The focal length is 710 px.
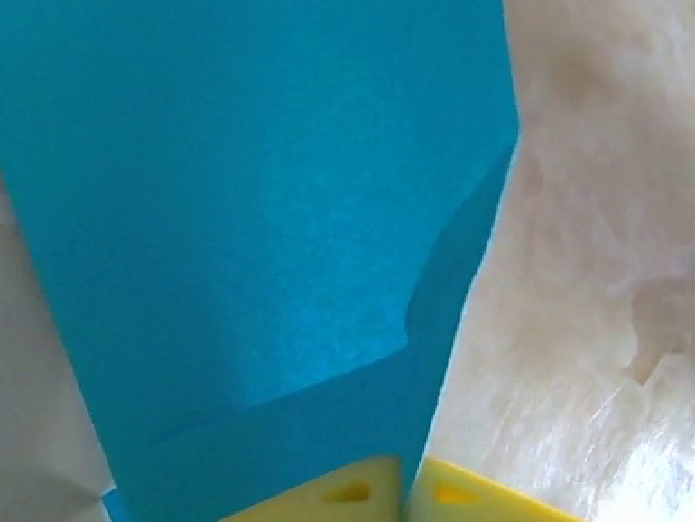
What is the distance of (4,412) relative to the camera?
10.7 cm

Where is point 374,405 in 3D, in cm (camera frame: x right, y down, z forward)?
(0.6, 2.9, 14.5)

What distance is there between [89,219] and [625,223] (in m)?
0.156

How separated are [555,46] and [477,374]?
9.8 centimetres

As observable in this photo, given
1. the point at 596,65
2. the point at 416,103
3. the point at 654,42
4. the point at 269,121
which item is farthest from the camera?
the point at 654,42

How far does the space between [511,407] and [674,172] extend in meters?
0.113

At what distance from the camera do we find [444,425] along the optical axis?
15.8 cm

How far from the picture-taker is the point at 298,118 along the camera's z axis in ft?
0.466

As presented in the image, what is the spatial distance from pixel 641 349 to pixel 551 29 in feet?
0.321

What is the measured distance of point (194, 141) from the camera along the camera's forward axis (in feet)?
0.419

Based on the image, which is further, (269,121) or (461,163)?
(461,163)

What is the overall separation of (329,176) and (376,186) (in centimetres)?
1.2

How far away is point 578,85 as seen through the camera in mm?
202

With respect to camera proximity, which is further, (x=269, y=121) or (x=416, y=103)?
(x=416, y=103)

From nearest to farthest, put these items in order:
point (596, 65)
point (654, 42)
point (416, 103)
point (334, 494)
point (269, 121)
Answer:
point (334, 494)
point (269, 121)
point (416, 103)
point (596, 65)
point (654, 42)

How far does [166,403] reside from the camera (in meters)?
0.120

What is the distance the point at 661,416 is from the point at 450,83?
0.400 ft

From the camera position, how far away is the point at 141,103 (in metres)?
0.123

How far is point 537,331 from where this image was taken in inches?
7.10

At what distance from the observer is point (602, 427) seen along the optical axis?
193 mm

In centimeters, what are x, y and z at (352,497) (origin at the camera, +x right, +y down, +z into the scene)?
(0.1, 2.7, 8.2)

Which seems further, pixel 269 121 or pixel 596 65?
pixel 596 65

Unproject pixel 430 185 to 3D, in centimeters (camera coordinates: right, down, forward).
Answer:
(1.9, -1.8, 16.3)
